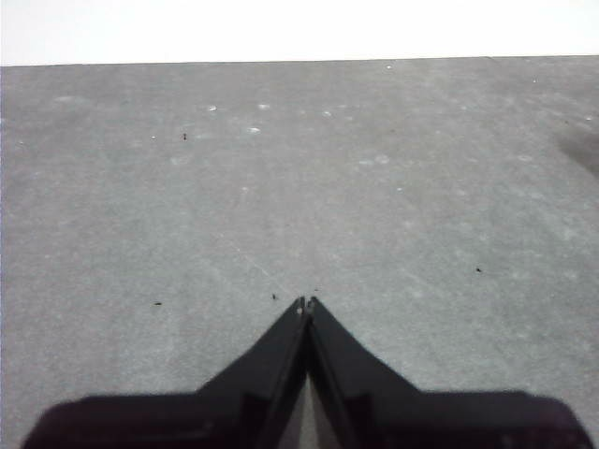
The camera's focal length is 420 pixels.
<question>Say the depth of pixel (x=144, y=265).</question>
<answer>297 millimeters</answer>
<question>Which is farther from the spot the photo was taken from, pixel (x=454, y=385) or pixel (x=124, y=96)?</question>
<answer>pixel (x=124, y=96)</answer>
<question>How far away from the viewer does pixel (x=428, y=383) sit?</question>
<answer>229 millimeters</answer>
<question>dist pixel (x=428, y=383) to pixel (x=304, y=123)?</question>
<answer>354 millimeters</answer>
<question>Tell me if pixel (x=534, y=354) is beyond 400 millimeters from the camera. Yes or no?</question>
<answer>no</answer>
